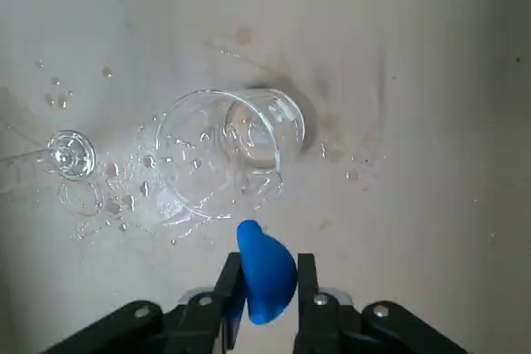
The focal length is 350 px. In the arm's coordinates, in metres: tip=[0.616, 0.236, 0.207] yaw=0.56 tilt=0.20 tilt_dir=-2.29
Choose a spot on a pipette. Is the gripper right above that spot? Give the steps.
Pipette: pixel (265, 272)
Spot straight below the gripper: (272, 269)
Gap right in the image ~ 0.002 m
Gap up in the image ~ 0.009 m
Image right, in the arm's axes = (cos(yaw), sin(yaw)) = (cos(0.56), sin(0.56)) = (0.847, 0.531)
Image up, in the arm's axes = (-sin(yaw), cos(yaw)) = (-0.531, 0.847)
Move = gap right * image right + gap up * image up = 0.002 * (0.847, 0.531) + 0.009 * (-0.531, 0.847) = (-0.003, 0.009) m
Goal = tip + move = (0.616, 0.236) + (-0.003, 0.009) = (0.613, 0.245) m
Length of the move = sqrt((-0.003)**2 + 0.009**2) = 0.009 m
Lined up (within 0.02 m)? 0.009 < 0.02, so yes
